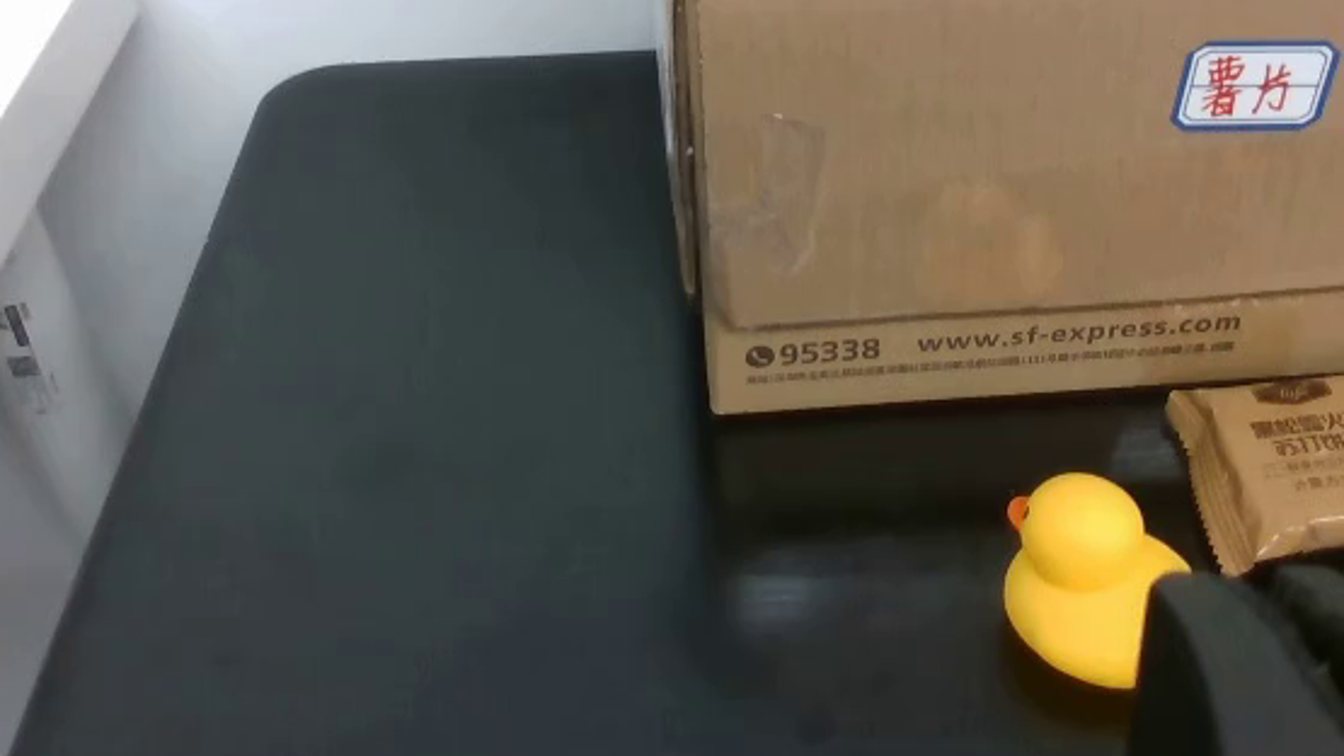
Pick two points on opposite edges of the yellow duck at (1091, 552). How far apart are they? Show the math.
Physical size ≈ 4.1 cm
Opposite edges: (1043, 657), (1121, 490)
Size in pixels = √((1121 − 1043)² + (657 − 490)²) = 184 px
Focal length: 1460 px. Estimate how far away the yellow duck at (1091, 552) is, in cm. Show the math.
Depth = focal length × physical size ÷ size in pixels = 1460 × 4.1 ÷ 184 = 32.5 cm
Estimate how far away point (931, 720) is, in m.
0.318
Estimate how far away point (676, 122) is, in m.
0.346
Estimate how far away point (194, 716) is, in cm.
32.9
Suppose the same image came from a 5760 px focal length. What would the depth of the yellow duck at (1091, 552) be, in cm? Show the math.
Depth = focal length × physical size ÷ size in pixels = 5760 × 4.1 ÷ 184 = 128.3 cm
